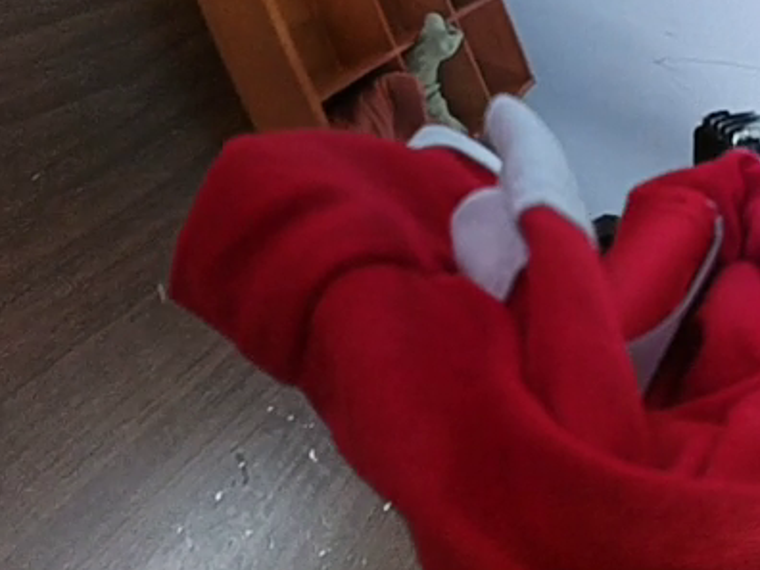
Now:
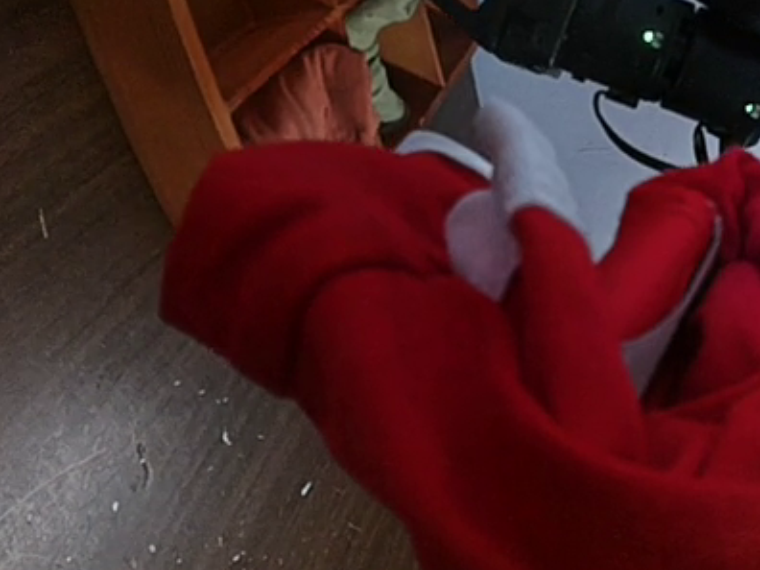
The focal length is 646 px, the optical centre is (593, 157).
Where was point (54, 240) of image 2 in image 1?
[170, 302]
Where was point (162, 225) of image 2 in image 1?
hidden
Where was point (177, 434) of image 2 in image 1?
[270, 448]
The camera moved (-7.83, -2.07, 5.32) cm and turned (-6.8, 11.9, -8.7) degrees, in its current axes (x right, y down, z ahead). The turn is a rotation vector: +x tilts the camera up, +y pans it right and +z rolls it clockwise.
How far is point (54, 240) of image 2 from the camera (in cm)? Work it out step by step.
Same point in image 1: (170, 302)
Lens distortion: too large to triangulate
Depth by eye ~ 15.5 cm
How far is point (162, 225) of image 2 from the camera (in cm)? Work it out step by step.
Same point in image 1: hidden, so can't triangulate
Depth by eye ~ 20.6 cm
